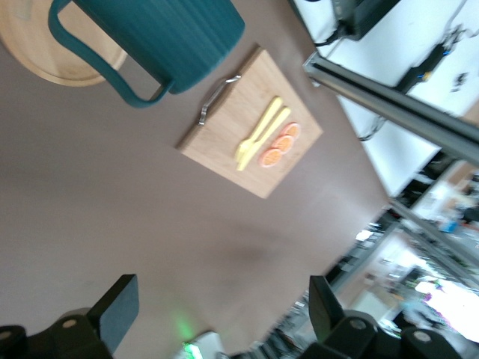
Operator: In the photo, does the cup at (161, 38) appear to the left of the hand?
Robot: yes
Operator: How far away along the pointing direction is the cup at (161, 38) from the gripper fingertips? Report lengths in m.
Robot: 0.021
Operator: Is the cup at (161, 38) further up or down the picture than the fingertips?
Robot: up
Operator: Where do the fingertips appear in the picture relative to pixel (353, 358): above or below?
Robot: above
